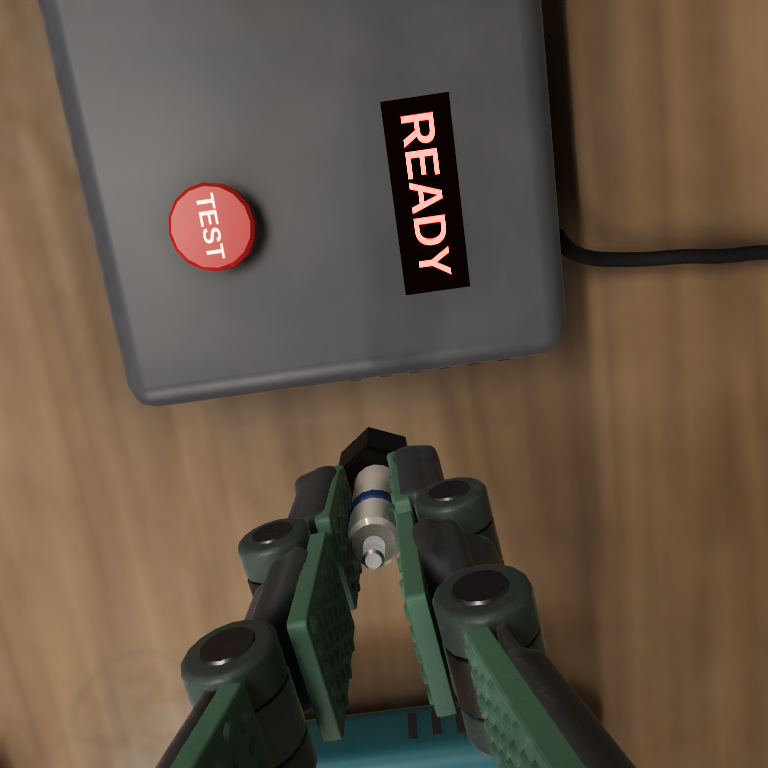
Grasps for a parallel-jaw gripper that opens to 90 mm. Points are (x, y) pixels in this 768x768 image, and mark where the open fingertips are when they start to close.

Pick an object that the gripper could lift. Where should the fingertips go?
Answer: [[210, 149], [222, 301]]

